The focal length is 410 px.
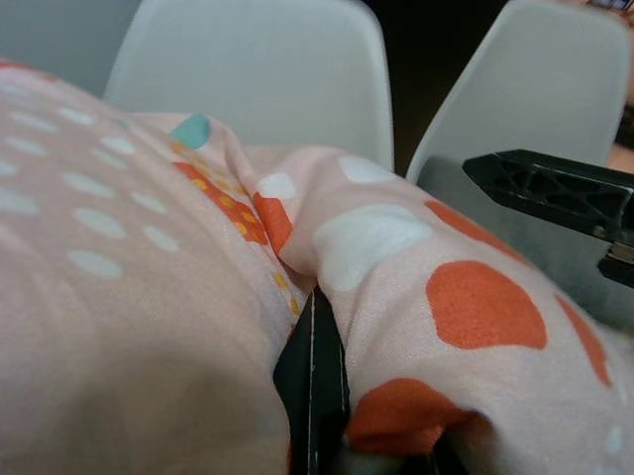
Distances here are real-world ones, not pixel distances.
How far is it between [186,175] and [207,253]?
42 millimetres

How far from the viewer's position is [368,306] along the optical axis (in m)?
0.074

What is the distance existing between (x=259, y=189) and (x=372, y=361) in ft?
0.272

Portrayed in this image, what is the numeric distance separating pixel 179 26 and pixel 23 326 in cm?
47.5

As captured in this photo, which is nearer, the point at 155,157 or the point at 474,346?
the point at 474,346

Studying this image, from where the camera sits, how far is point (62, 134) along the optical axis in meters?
0.099

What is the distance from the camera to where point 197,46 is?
1.508 feet

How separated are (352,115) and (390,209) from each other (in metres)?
0.405

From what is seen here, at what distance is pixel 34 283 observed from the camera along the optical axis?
65mm

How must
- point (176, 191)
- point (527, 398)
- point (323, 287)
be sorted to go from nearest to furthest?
point (527, 398) → point (323, 287) → point (176, 191)

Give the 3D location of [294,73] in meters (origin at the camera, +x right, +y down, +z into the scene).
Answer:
(-0.028, -0.190, 0.473)

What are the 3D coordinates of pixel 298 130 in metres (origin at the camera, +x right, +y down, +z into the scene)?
(-0.024, -0.127, 0.485)

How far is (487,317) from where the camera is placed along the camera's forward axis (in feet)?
0.212

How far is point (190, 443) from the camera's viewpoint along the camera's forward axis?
0.063 meters

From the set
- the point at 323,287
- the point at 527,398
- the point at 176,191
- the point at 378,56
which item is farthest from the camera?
the point at 378,56

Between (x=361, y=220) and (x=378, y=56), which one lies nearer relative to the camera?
(x=361, y=220)

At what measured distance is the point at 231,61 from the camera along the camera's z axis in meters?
0.468

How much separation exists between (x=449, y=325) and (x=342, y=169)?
0.074 meters

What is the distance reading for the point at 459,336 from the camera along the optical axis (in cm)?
6.3

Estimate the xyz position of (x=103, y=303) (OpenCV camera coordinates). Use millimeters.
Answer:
(-35, 11, 66)

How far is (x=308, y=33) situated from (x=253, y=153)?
375 mm

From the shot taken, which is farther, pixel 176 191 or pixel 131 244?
pixel 176 191

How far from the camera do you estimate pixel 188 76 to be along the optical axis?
0.465m
